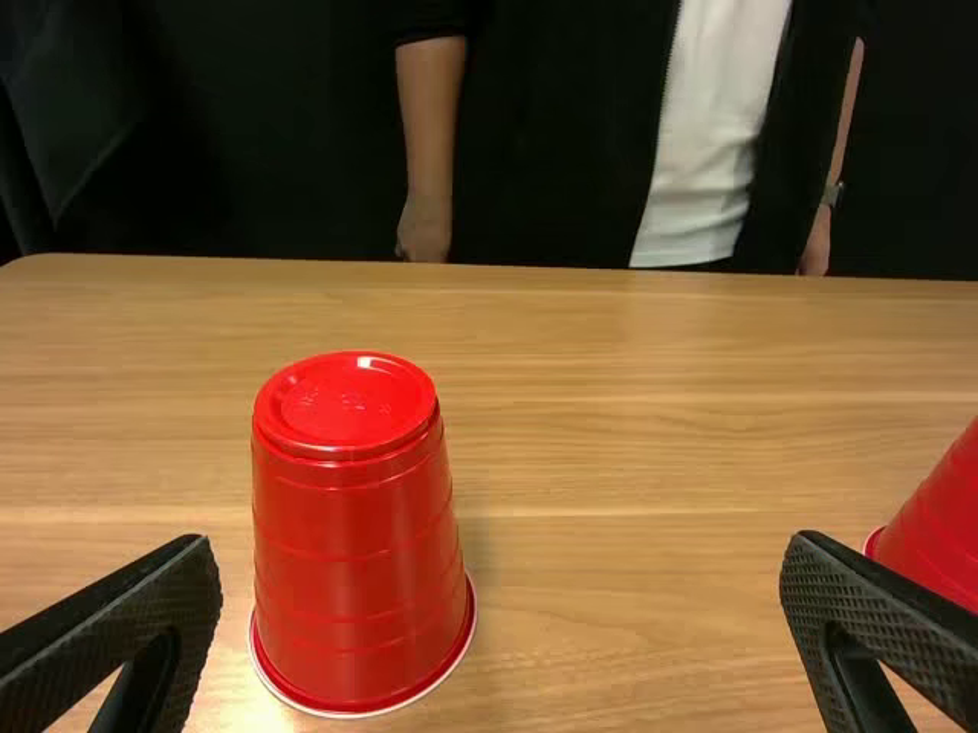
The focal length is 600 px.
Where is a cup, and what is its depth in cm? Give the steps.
Position in the image: (364, 596)
Opposite edges: (254, 534), (457, 534)
Apparent size = 457 − 254 = 203 px
Physical size ≈ 7.2 cm
Depth = focal length × physical size / apparent size = 600 × 7.2 / 203 = 21.3 cm
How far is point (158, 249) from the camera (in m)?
0.650
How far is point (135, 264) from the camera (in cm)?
56.9
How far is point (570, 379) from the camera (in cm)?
43.8
